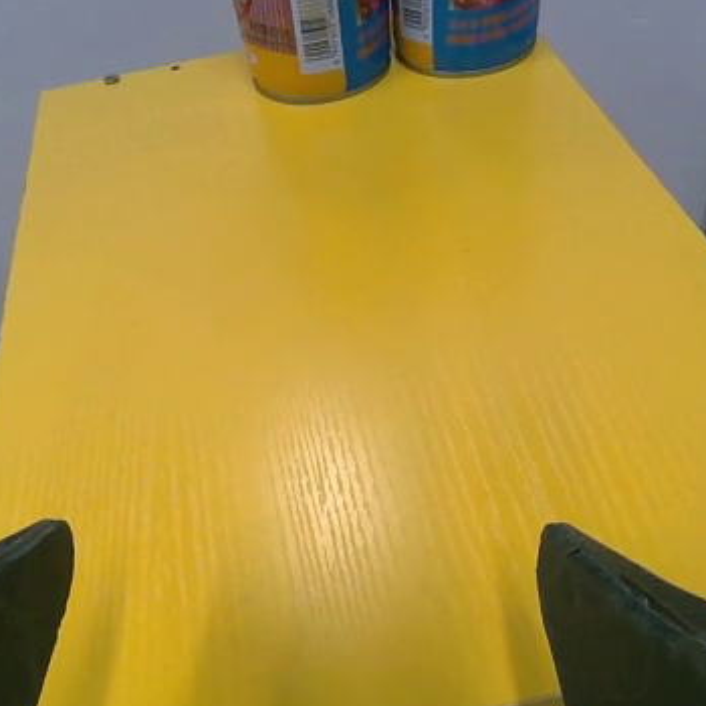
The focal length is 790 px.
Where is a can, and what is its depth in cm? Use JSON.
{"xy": [311, 17], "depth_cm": 31.2}
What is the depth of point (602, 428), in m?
0.209
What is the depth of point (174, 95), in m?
0.364
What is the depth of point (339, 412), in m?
0.224
